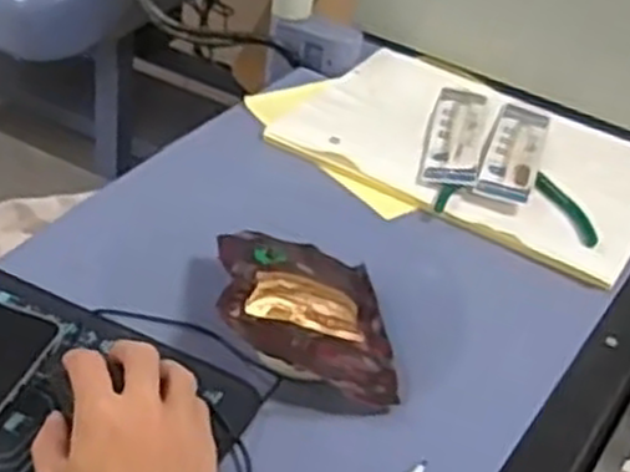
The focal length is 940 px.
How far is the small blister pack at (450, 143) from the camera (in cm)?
83.0
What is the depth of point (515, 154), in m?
0.812
